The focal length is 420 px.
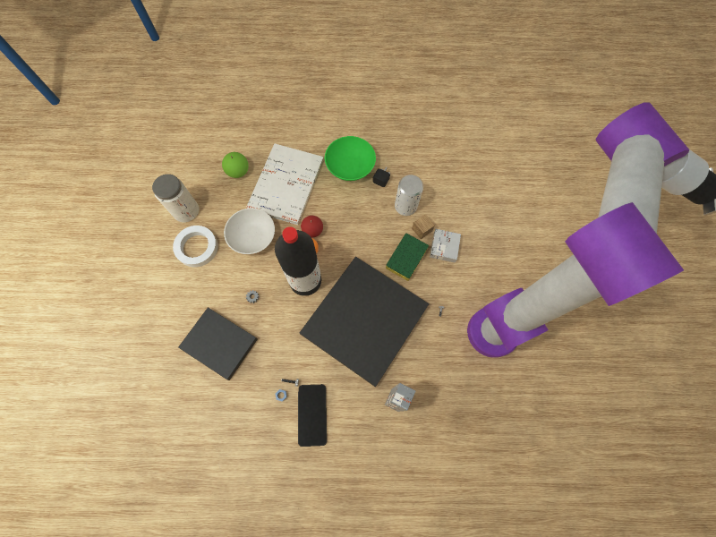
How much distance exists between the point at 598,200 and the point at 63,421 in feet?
5.074

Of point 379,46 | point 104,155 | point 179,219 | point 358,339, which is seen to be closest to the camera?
point 358,339

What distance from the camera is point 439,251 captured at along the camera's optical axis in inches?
45.57

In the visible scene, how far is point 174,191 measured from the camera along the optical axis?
1.074 metres

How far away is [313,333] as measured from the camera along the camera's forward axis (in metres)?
1.080

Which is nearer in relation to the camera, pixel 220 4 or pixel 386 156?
pixel 386 156

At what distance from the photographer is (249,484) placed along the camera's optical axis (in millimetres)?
985

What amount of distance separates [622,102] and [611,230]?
3.564 ft

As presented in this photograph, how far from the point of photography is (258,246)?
3.864 ft

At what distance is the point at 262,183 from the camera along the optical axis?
1.231 metres

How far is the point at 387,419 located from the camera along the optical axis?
1.037m

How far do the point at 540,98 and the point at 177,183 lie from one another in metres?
1.135

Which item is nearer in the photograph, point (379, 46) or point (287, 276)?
point (287, 276)

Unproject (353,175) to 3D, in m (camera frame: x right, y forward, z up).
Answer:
(-0.012, 1.257, 0.275)

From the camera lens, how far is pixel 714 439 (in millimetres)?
1032

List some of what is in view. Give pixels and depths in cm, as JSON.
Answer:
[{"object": "cube", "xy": [422, 226], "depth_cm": 116.4}, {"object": "phone", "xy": [311, 415], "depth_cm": 102.9}, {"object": "box", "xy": [217, 344], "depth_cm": 106.9}]

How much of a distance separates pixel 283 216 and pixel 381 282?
33.8 cm

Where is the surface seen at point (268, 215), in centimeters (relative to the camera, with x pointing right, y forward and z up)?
(-24.9, 117.1, 14.7)
